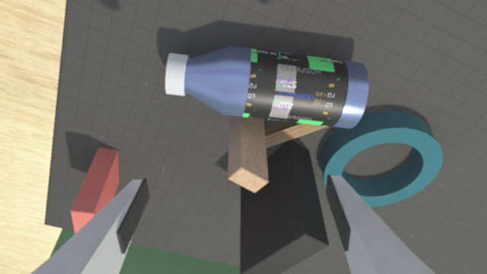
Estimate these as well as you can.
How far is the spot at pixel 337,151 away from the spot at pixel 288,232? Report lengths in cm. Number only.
9.0
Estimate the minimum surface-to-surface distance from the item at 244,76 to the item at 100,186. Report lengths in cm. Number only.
11.1
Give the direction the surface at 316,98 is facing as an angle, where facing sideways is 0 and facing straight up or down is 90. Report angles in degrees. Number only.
69
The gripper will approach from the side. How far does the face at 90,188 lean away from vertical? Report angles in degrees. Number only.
0
